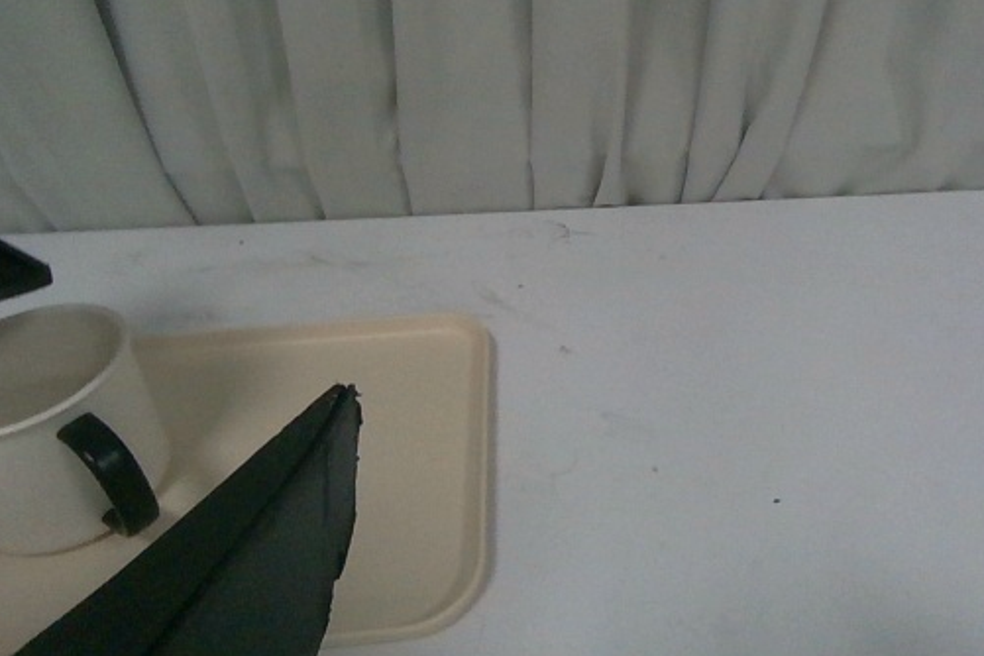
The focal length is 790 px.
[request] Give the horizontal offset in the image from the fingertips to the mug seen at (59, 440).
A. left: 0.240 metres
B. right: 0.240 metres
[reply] A
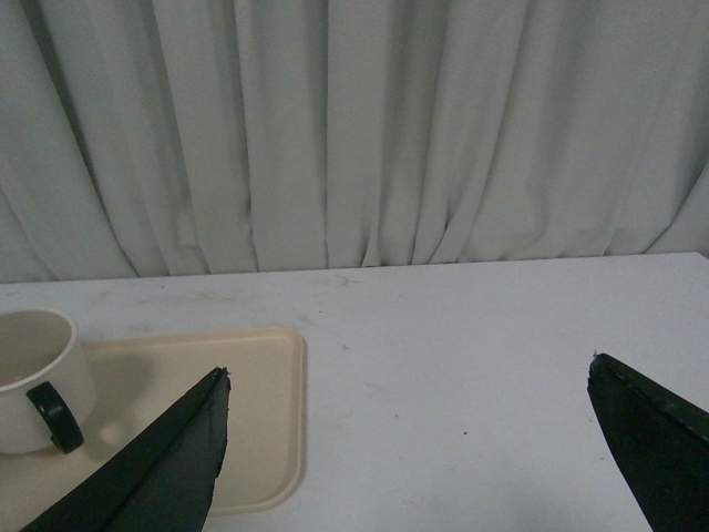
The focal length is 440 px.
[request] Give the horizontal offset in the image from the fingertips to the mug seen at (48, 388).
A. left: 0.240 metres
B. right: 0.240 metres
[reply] A
